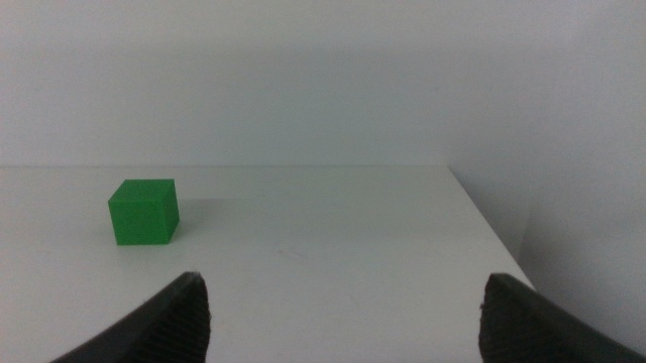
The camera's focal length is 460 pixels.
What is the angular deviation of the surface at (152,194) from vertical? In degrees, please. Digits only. 87
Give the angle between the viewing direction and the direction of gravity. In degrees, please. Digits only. 66
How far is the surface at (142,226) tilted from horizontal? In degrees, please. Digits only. 88
